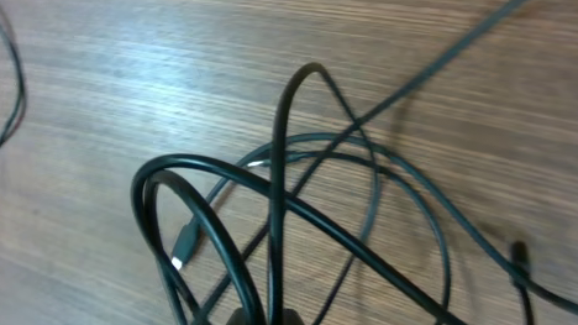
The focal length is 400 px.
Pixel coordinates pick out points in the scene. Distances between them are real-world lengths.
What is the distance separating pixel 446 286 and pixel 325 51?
5.60 inches

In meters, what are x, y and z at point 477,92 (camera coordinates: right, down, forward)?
(0.095, -0.035, 0.208)

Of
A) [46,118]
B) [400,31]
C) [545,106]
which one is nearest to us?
[545,106]

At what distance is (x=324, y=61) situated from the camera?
23.1 centimetres

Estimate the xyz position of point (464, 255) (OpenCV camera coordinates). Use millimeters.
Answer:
(90, 48, 207)

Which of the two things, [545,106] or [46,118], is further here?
[46,118]

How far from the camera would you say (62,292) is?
279 millimetres

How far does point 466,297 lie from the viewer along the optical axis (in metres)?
0.206

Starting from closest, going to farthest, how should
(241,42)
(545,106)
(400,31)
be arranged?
(545,106)
(400,31)
(241,42)

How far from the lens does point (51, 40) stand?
28.9 cm

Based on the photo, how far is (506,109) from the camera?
0.671ft

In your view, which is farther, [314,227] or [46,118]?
[46,118]

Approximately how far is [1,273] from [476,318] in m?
0.334

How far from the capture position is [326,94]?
0.230 meters

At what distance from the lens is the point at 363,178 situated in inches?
8.77

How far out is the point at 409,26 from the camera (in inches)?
8.62

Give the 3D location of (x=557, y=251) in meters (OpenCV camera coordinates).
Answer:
(0.129, 0.043, 0.196)

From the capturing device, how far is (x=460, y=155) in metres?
0.210

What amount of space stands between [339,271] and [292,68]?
119 mm

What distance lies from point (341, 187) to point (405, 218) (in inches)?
1.49

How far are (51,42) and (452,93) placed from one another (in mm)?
276

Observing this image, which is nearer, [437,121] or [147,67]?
[437,121]

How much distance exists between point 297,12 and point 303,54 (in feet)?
0.082
